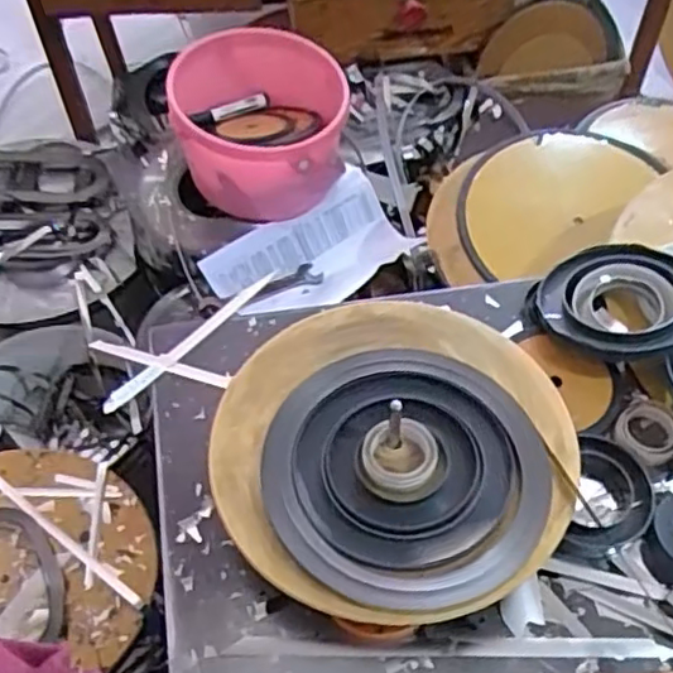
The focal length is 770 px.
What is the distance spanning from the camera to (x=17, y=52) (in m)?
2.046

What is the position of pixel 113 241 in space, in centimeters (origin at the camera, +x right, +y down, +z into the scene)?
(-34.3, -13.6, 126.7)

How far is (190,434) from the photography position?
2.238 feet

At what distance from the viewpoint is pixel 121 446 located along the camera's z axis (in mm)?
1147

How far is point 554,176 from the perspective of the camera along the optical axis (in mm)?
1013

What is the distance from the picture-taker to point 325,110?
46.10 inches

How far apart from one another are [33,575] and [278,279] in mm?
478

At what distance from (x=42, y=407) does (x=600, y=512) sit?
90.7 cm

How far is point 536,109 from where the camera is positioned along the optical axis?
130.2cm

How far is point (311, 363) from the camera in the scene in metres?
0.657

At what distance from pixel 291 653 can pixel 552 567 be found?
0.721 feet

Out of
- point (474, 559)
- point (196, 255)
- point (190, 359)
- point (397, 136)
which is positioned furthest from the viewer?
point (397, 136)

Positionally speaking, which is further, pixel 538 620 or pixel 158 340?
pixel 158 340

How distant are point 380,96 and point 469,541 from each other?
0.798 metres

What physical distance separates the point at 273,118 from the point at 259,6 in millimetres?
303

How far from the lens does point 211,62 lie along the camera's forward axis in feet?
3.529

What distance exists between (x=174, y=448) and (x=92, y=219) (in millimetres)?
694

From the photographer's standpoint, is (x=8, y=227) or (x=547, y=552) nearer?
(x=547, y=552)

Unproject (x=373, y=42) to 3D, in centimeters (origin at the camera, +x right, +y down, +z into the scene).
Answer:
(5.9, -42.5, 124.1)

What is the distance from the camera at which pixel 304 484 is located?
0.588m

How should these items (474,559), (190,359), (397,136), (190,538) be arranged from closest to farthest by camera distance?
(474,559) → (190,538) → (190,359) → (397,136)

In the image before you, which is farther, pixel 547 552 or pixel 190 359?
pixel 190 359

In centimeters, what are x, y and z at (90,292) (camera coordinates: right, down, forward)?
(-36.5, -5.7, 121.0)
